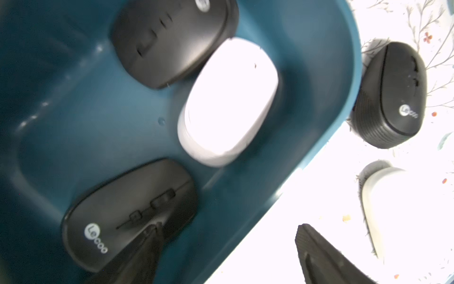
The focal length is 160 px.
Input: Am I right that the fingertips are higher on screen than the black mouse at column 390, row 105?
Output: no
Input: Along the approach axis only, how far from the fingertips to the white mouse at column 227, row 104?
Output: 4.7 cm
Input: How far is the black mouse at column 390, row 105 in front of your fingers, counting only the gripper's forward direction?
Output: 7.1 cm
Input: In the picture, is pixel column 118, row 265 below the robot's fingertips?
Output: yes
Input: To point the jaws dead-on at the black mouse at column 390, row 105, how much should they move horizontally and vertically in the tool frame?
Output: right by 13.9 cm / up by 5.3 cm
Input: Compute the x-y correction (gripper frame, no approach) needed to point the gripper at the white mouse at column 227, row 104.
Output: right by 0.1 cm / up by 6.0 cm
